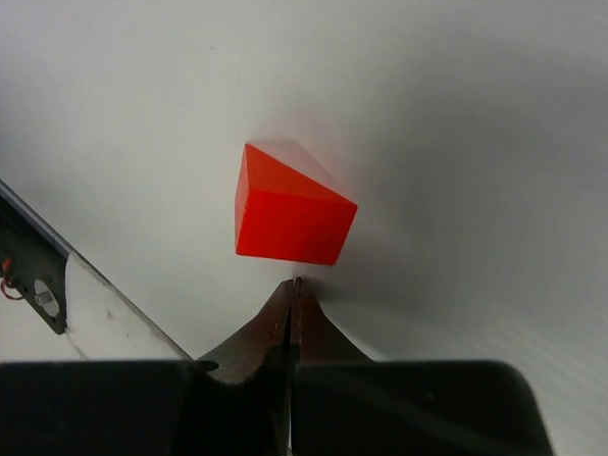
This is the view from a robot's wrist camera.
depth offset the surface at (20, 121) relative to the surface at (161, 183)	6.1 cm
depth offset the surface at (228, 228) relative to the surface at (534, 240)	6.5 cm
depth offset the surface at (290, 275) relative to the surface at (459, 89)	5.2 cm
